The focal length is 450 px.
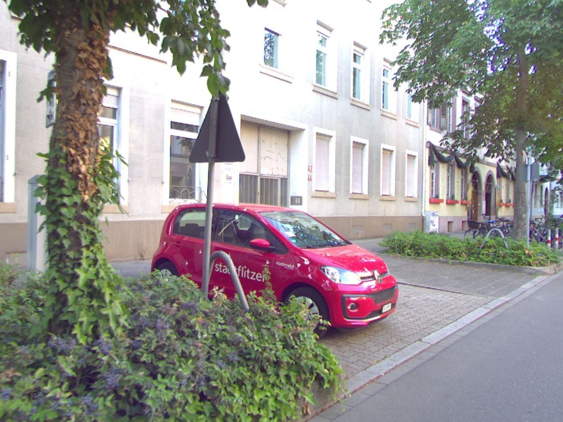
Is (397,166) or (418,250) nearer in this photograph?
(418,250)

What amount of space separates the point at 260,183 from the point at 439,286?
22.1 feet

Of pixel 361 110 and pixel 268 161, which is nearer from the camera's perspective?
pixel 268 161

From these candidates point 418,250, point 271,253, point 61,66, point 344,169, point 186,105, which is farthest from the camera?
point 344,169

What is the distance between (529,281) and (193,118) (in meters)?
8.35

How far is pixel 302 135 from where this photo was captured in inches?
590

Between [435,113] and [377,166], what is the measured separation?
786 centimetres

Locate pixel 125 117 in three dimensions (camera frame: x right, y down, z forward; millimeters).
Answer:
(-3397, -1948, 9525)

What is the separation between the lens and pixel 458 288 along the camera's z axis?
8.69 m

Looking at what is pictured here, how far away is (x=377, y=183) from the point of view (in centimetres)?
1888

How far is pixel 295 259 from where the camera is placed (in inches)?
210

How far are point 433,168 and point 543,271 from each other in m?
13.2

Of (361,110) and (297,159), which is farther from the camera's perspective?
(361,110)

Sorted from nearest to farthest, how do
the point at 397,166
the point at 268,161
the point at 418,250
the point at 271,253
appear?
the point at 271,253
the point at 418,250
the point at 268,161
the point at 397,166

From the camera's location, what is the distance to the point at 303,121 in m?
14.8

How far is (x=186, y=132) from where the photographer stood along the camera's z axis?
1112cm

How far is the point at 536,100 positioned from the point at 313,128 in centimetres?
677

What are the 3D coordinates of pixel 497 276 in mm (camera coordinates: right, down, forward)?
(4641, 1366, 10397)

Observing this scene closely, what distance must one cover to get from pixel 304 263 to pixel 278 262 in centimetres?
35

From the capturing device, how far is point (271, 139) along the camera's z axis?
14488 millimetres

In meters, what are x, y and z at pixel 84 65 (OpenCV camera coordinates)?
(-1.26, -0.89, 2.76)

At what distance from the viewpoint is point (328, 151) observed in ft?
53.3

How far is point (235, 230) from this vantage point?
649cm
